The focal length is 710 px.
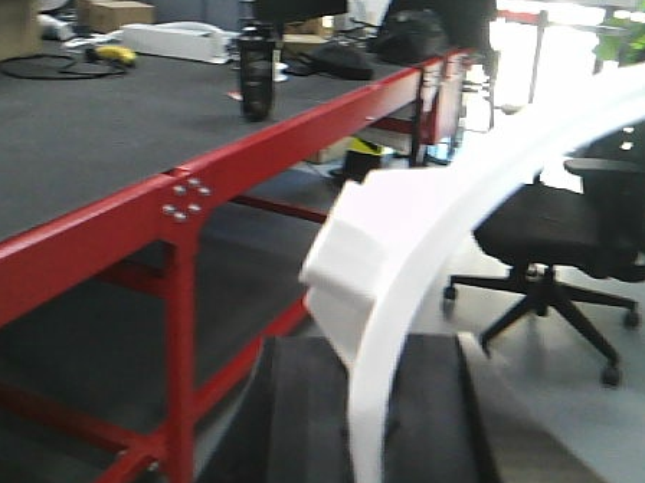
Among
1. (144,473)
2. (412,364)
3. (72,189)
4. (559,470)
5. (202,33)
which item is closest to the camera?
(559,470)

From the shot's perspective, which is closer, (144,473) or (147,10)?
(144,473)

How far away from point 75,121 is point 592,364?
152.9 centimetres

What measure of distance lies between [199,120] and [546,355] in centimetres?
122.6

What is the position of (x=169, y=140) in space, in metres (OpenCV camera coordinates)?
(-0.300, -0.200, 1.407)

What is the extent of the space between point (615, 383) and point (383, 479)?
6.778 feet

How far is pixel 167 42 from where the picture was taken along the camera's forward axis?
207.7 centimetres

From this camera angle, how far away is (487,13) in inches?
99.27

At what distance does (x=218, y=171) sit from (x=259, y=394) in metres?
1.19

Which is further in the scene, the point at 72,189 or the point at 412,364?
the point at 72,189

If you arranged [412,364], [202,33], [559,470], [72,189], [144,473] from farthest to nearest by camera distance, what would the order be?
[202,33]
[144,473]
[72,189]
[412,364]
[559,470]

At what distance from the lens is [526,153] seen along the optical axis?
0.09m

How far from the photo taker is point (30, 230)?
100.7 cm

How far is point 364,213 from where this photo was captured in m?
0.11

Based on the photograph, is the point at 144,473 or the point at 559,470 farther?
the point at 144,473

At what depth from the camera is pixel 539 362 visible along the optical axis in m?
2.04

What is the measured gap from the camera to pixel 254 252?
2.62 m

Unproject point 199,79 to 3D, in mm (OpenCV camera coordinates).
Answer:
(-325, -430, 1884)

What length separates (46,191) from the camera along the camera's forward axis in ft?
3.74

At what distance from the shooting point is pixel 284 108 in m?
1.67

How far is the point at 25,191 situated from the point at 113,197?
0.14m

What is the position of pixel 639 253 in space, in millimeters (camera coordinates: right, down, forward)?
(901, 35, 1987)

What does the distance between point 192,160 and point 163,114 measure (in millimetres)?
339
